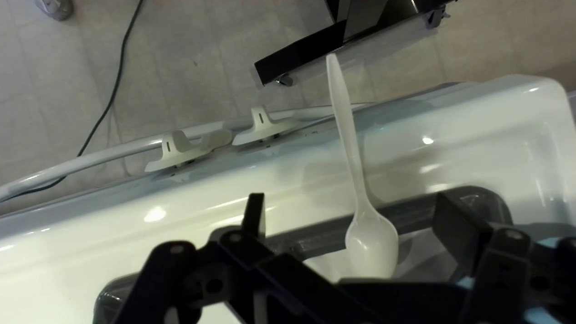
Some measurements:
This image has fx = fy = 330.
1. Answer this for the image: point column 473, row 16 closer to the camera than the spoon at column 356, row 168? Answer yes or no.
no
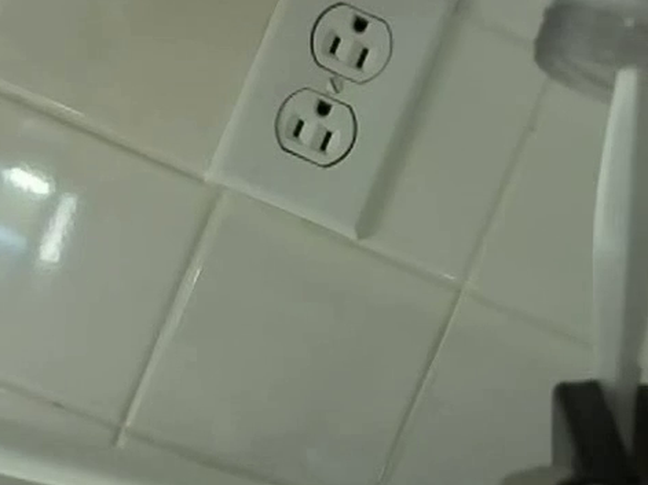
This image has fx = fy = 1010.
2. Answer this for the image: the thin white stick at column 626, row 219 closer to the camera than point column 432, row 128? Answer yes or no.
yes
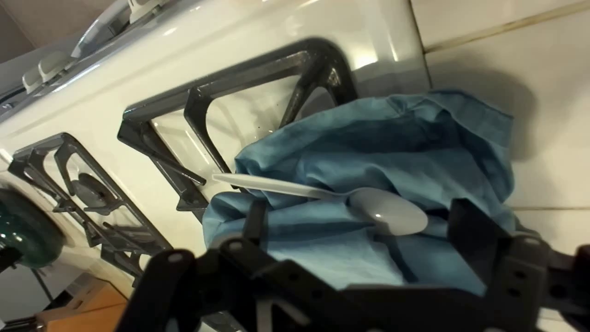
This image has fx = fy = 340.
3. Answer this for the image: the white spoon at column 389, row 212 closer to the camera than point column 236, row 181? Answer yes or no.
yes
